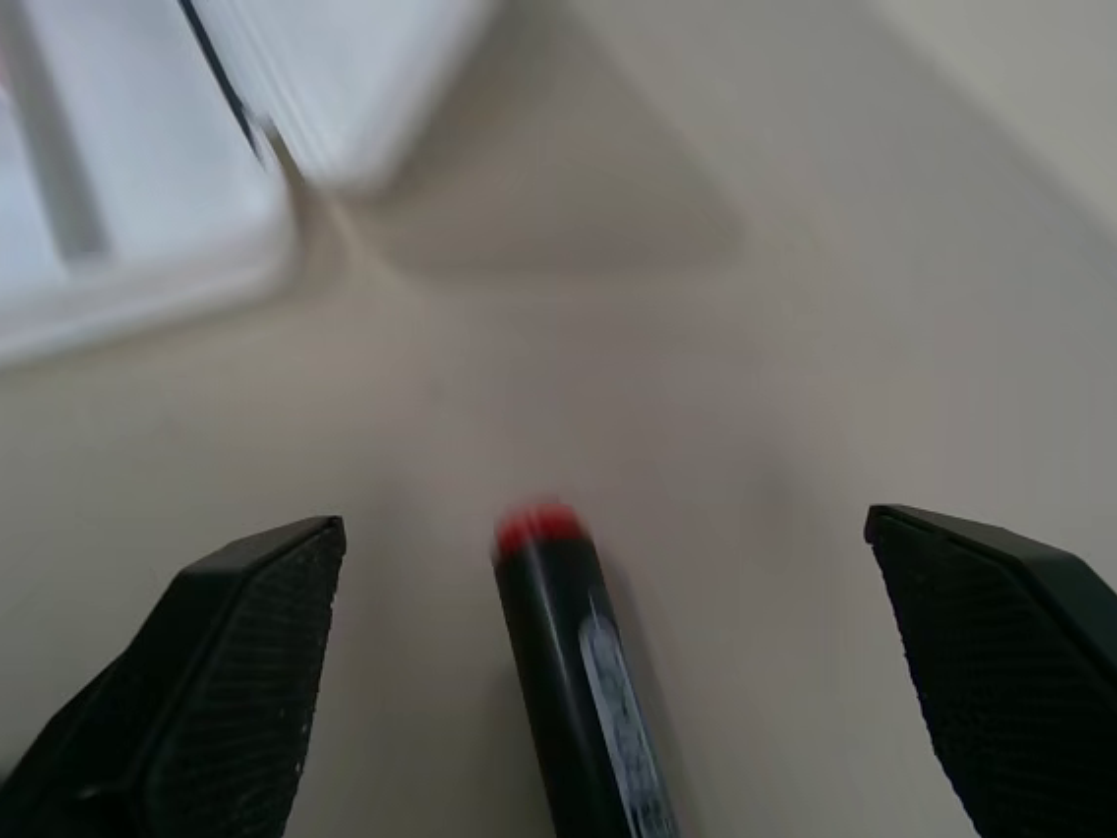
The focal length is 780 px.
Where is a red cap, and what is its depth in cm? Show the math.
Pixel: (549, 520)
Edge pixels: (497, 536), (577, 516)
Span in pixels = sqrt((577 - 497)^2 + (536 - 516)^2) = 82 px
Actual span: about 1.4 cm
Distance from the camera = focal length * actual span / span in pixels = 780 * 1.4 / 82 = 13.3 cm
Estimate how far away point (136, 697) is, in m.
0.060
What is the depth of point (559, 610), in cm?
12.8
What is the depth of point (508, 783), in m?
0.129
